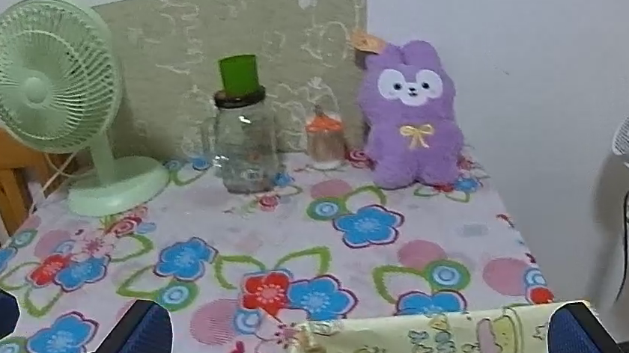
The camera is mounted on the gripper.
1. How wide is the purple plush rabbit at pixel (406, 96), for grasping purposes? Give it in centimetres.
11.9 cm
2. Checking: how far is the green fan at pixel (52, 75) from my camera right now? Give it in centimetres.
45.3 cm
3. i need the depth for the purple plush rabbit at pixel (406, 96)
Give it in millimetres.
616 mm
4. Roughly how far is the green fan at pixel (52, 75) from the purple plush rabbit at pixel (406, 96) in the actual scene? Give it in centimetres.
45.8 cm
